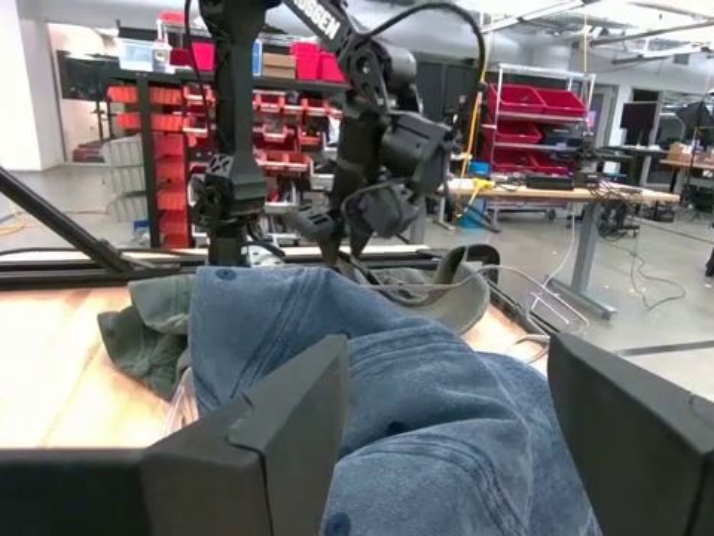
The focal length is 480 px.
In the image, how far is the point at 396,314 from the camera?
23.9 centimetres

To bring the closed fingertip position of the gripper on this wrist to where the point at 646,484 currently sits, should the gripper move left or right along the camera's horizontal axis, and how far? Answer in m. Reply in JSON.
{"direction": "right", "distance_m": 0.022}

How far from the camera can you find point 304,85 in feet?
7.532

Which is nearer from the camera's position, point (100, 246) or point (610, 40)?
point (100, 246)

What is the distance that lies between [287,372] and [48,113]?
582.9cm

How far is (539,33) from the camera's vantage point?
521.3 centimetres

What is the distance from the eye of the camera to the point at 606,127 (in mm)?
5251

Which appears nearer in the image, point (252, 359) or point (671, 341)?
point (252, 359)

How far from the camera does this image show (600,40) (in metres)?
5.174

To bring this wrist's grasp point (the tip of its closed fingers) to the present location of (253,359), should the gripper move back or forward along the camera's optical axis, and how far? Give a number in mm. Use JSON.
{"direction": "forward", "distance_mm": 113}

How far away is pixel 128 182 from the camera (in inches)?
116.45

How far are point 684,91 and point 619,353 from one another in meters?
4.513

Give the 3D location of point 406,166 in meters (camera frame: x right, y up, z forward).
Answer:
(0.055, 0.111, 0.523)

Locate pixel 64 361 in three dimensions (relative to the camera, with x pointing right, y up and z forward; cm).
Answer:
(-29.5, -9.5, 51.1)

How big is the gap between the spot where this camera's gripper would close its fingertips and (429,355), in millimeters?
110

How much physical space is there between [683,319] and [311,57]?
8.767ft

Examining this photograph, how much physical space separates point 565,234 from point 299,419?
4.802m

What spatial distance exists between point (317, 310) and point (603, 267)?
402.4 cm

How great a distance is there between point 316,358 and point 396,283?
2.035 ft

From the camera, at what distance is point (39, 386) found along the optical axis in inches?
18.34

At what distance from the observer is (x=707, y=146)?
15.879ft

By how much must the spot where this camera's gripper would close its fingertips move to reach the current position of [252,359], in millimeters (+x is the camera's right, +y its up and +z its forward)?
(-67, -22, 113)

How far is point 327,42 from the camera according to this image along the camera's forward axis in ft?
1.793

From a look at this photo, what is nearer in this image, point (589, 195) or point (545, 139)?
point (589, 195)

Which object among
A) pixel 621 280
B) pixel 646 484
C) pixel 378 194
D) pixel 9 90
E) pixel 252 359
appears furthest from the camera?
pixel 9 90

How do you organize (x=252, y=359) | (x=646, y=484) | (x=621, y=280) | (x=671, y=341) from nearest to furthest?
1. (x=646, y=484)
2. (x=252, y=359)
3. (x=671, y=341)
4. (x=621, y=280)

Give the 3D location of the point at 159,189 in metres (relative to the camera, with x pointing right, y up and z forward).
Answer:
(-1.132, 0.452, 2.880)
